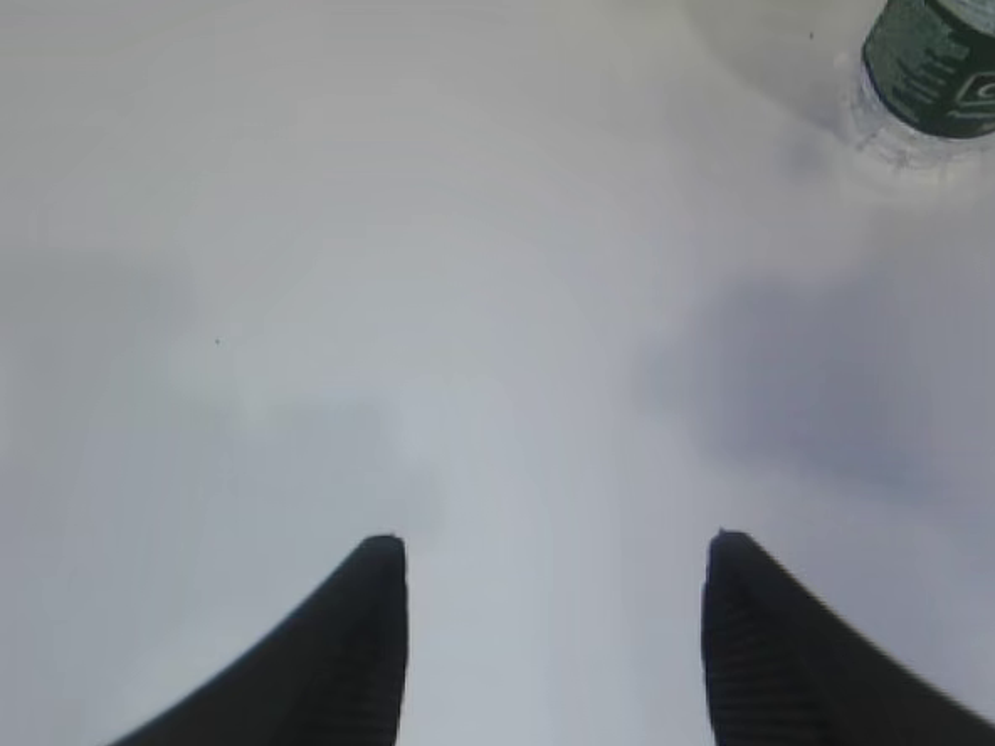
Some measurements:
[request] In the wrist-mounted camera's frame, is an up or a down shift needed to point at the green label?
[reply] Up
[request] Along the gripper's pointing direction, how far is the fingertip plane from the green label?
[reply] Approx. 17.4 centimetres
